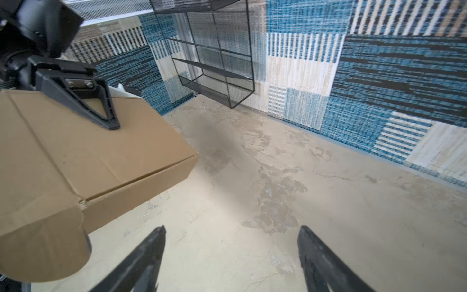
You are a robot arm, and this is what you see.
the brown corrugated cardboard box at x=78, y=171 left/right of gripper: Left.
gripper advance to level with the brown corrugated cardboard box at x=78, y=171: 2.2 inches.
